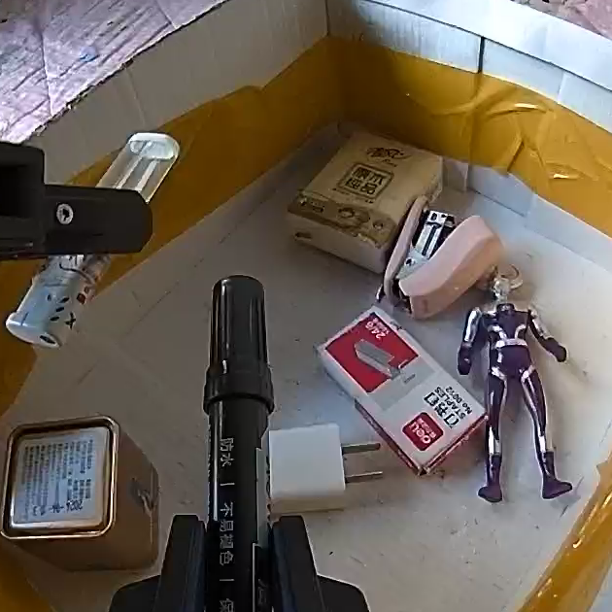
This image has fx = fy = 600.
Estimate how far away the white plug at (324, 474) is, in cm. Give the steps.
Real size ≈ 3.4 cm
Endpoints: (319, 424), (329, 509)
Size in the image = √((329 − 319)² + (509 − 424)²) = 86 px
Depth = focal length × real size / size in the image = 600 × 3.4 / 86 = 23.7 cm
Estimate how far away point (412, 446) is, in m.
0.227
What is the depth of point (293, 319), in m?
0.282
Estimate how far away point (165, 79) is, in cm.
22.4
